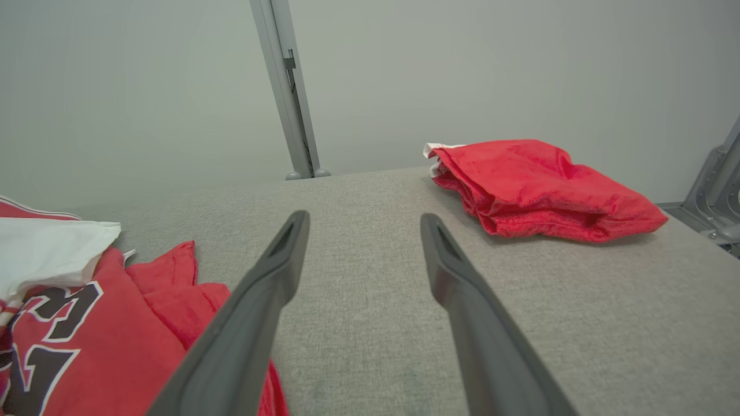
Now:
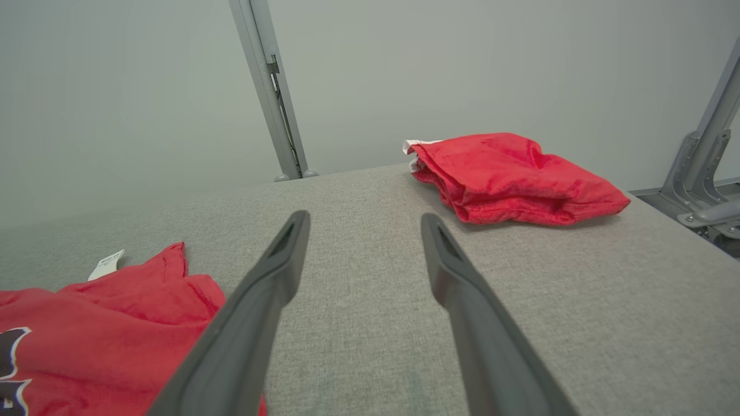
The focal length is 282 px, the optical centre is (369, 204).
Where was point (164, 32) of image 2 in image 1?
[181, 23]
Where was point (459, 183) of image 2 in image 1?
[487, 192]
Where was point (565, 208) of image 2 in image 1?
[599, 224]
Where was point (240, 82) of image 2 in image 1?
[256, 77]
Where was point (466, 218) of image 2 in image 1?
[493, 230]
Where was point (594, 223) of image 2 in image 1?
[628, 241]
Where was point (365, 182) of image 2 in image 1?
[381, 185]
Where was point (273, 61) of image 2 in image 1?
[289, 56]
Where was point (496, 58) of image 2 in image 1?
[520, 61]
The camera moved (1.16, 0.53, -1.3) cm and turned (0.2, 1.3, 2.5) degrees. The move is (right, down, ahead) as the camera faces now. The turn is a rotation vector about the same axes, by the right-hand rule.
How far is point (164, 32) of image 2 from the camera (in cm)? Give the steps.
In image 1: (181, 23)
Lens distortion: small
Corrected for the turn = (181, 23) rotated by (-0.2, -1.3, -2.5) degrees = (164, 30)
Shift in y = 30 - 32 = -2 px, too small to triangulate
Estimated depth ≈ 51.1 cm
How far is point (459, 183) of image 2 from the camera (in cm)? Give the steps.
In image 1: (487, 192)
Lens distortion: small
Corrected for the turn = (487, 192) rotated by (-0.2, -1.3, -2.5) degrees = (479, 188)
Shift in x = 479 - 459 = 20 px
Pixels from centre = 479 - 369 = 110 px
Depth = (focal length * move right - pixels from centre * move ahead) / shift = (282 * 1.16 - 110 * (-1.3)) / 20 = (327.12 - (-143)) / 20 = 470.12 / 20 = 23.5 cm
